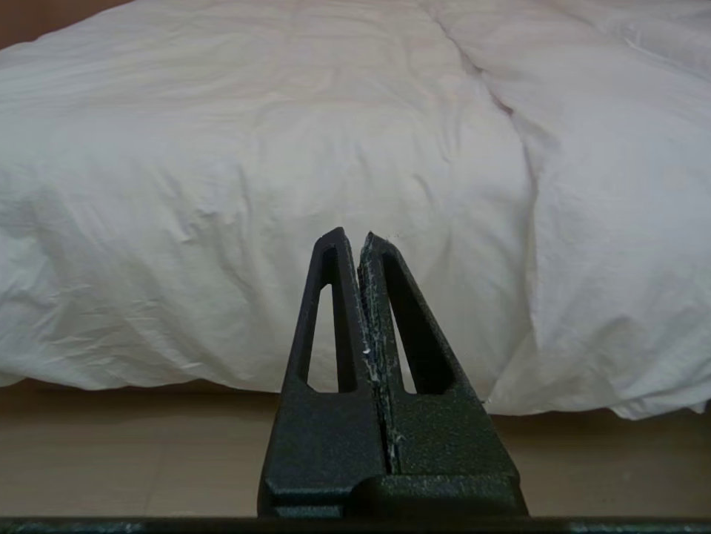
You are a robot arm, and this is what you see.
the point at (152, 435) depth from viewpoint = 0.968 m
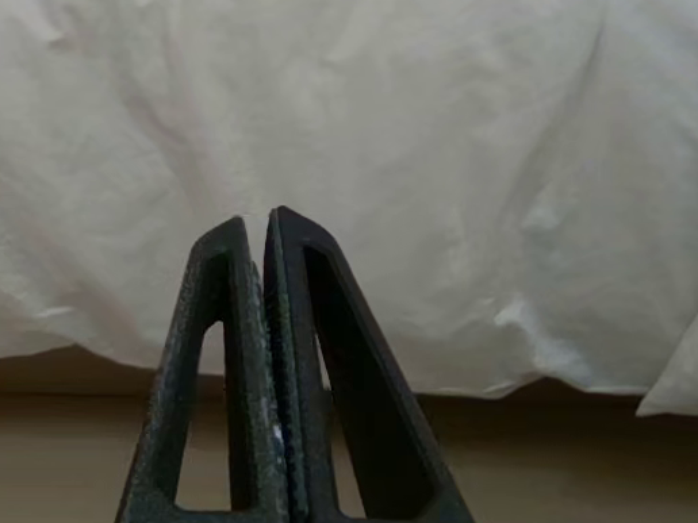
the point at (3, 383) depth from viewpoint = 0.946 m
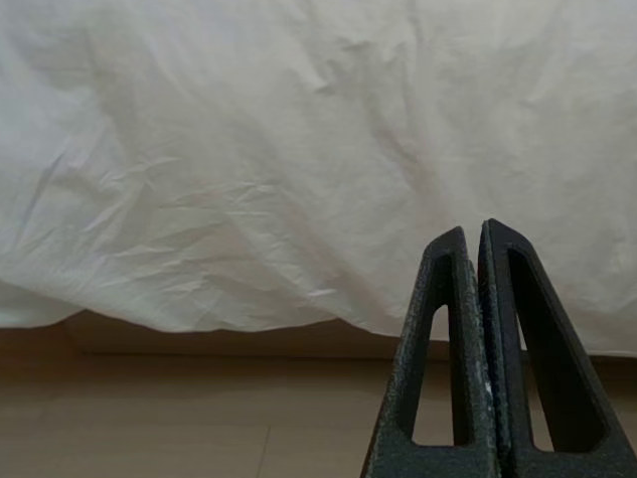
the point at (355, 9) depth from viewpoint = 0.649 m
